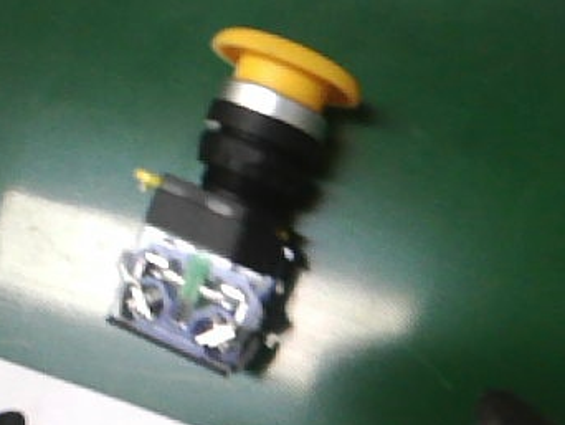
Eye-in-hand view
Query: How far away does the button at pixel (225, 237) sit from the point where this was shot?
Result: 19.7 centimeters
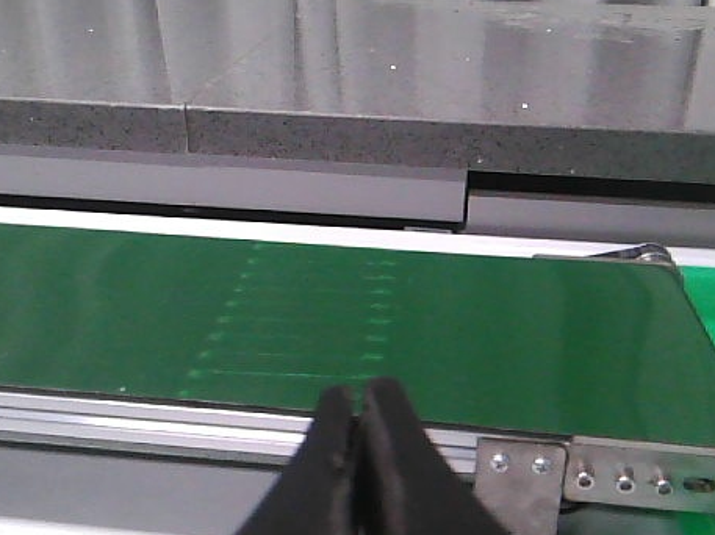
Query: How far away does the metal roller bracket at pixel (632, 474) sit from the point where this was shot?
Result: 29.6 centimeters
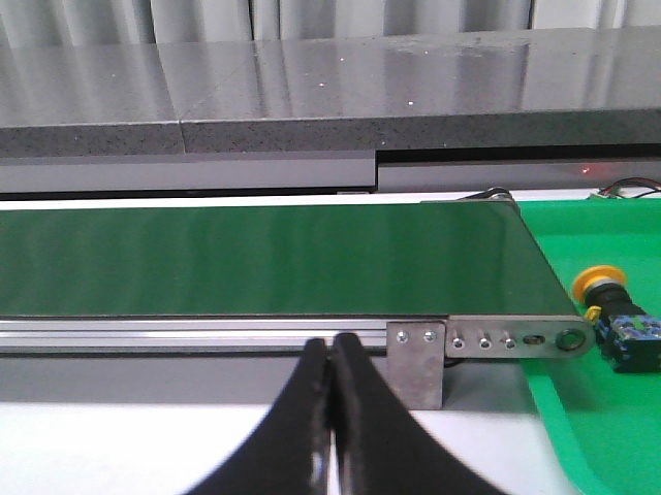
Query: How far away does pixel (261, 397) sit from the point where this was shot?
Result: 34.0 centimeters
